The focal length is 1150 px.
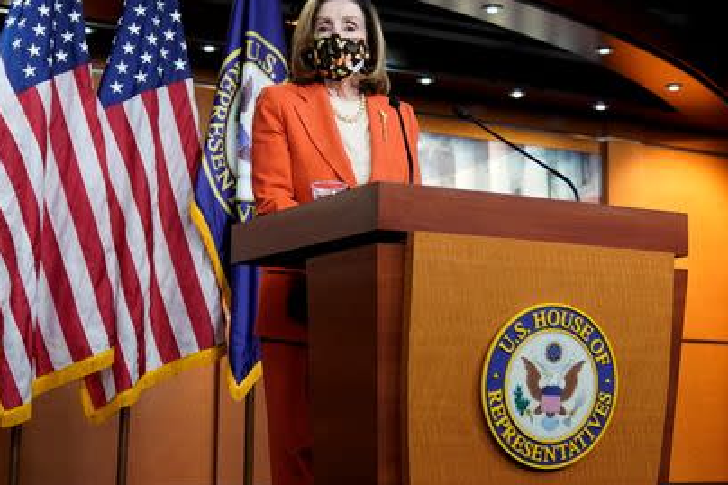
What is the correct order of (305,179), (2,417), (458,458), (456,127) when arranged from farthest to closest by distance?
1. (456,127)
2. (2,417)
3. (305,179)
4. (458,458)

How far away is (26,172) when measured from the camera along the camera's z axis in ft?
12.4

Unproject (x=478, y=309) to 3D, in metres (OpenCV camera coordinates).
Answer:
(0.18, 0.11, 1.85)

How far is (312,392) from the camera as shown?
2.06m

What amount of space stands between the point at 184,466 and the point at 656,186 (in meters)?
3.88

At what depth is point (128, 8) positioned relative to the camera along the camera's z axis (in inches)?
166

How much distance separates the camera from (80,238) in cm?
392

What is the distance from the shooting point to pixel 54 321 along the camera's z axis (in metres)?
3.85

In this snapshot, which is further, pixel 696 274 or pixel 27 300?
pixel 696 274

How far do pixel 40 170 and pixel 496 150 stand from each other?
4.35 m

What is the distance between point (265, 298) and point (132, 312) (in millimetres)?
1796

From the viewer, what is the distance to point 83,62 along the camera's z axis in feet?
13.2

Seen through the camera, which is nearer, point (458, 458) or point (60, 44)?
point (458, 458)

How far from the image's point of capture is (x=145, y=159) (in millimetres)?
4117

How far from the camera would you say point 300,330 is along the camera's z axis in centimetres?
234

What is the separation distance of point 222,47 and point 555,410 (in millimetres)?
4893

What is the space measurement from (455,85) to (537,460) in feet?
18.3

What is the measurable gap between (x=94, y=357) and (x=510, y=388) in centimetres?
233

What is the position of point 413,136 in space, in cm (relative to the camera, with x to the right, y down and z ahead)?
(11, -24, 262)

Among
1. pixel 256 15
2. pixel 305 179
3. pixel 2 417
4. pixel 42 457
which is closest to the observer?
pixel 305 179

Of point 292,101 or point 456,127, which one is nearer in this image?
point 292,101

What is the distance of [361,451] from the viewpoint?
1873 millimetres

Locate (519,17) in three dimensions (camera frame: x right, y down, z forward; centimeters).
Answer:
(81, -117, 600)
